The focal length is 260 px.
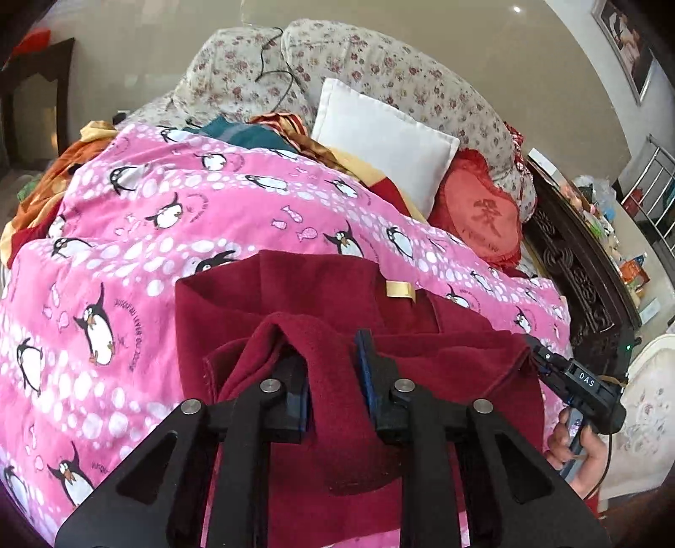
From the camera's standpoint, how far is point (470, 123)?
63.7cm

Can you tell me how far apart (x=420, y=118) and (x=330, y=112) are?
27.8cm

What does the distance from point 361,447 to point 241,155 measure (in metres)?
0.376

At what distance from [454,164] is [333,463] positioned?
83.3cm

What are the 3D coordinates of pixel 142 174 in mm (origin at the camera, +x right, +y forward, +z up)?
(-235, 237, 124)

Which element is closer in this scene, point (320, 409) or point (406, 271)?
point (320, 409)

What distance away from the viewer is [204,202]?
0.718 ft

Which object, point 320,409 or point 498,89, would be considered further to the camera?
point 498,89

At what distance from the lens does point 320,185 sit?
323mm

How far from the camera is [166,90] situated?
2.277ft

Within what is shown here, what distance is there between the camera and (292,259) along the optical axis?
0.632 feet

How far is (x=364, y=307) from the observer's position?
21.3 centimetres

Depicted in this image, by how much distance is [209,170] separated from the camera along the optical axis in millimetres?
289

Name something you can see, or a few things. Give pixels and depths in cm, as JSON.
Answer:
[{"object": "white pillow", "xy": [384, 139], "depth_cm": 55.6}, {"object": "red heart cushion", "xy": [481, 215], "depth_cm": 68.3}, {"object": "flowered bolsters", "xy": [371, 63], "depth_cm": 52.4}, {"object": "garment", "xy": [295, 304], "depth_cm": 18.0}, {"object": "pink penguin blanket", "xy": [139, 236], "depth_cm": 19.2}, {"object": "tan label", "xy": [400, 290], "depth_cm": 26.7}]

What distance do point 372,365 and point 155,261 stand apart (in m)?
0.178

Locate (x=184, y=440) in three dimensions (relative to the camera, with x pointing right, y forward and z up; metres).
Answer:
(-0.040, 0.050, -0.044)

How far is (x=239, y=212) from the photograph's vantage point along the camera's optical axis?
0.221 meters

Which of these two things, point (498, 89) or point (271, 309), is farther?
point (498, 89)
